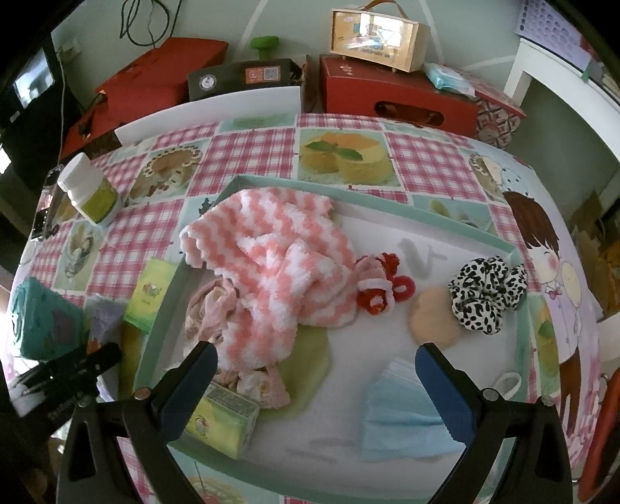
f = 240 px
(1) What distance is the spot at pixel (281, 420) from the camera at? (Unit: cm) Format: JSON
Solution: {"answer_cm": 14.2}
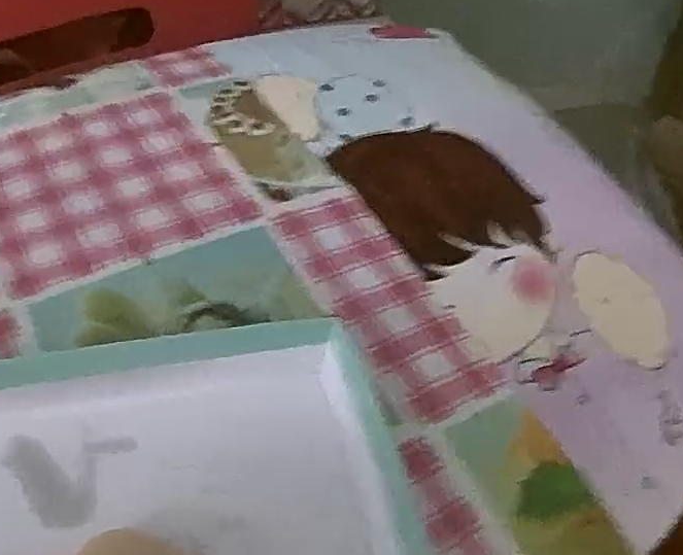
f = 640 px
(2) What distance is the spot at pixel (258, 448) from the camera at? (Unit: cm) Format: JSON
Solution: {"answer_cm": 21.5}
